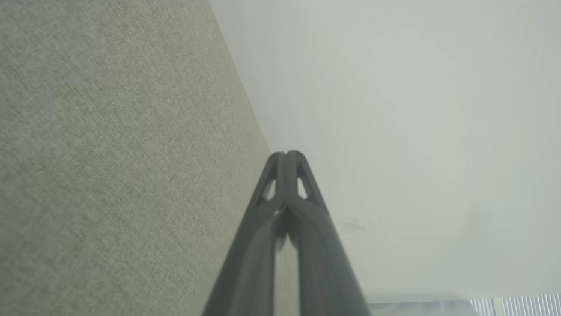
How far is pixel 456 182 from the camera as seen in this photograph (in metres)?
0.77

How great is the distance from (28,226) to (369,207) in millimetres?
843

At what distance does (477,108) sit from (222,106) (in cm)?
58.9

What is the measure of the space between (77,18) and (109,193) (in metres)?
0.10

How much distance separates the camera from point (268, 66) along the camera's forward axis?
0.64 meters

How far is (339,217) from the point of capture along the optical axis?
3.053 ft

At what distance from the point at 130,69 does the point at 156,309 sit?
161 millimetres

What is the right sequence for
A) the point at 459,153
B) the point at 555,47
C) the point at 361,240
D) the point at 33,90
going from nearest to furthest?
the point at 33,90
the point at 555,47
the point at 459,153
the point at 361,240

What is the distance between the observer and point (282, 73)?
2.115ft

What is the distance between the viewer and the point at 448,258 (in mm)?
979

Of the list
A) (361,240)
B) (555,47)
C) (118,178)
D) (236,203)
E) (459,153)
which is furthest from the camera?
(361,240)

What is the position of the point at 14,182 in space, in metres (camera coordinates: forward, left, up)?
(0.134, 0.117, -0.011)

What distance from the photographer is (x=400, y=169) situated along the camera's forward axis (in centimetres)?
76.7

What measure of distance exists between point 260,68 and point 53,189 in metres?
0.55

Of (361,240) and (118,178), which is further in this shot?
(361,240)

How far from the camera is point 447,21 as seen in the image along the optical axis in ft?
1.71

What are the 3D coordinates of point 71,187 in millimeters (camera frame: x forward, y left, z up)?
(158, 107, -15)

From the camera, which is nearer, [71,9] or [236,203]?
[71,9]

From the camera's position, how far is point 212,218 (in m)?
0.27

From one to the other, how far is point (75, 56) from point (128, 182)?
0.08 m

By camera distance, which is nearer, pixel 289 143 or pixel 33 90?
pixel 33 90

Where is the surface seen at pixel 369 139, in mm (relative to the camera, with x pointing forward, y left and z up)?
(723, -224, 47)

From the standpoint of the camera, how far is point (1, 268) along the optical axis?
0.422ft
